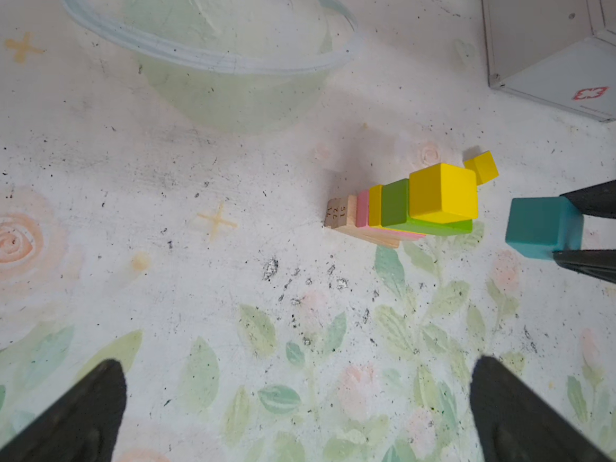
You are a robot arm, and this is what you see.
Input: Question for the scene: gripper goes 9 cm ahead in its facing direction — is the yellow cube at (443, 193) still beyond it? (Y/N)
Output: Y
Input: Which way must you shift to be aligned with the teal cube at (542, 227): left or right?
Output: That's right.
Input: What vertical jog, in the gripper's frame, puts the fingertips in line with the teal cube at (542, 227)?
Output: Go 3.4 cm down.
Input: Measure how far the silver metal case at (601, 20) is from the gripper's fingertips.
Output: I estimate 43.8 cm.
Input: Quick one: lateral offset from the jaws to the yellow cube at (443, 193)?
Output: Should be 9.0 cm right.
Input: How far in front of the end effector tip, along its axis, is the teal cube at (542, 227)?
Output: About 11.7 cm, forward only.
